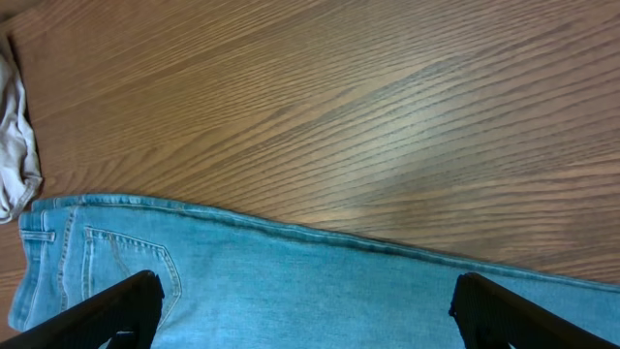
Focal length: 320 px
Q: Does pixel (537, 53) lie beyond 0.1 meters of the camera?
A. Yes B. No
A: A
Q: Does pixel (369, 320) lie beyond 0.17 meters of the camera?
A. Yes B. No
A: A
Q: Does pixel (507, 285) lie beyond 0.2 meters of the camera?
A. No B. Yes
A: B
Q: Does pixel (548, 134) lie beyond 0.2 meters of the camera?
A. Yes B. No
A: A
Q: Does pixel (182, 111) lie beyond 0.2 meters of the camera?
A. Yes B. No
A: A
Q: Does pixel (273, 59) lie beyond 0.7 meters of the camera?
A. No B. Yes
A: A
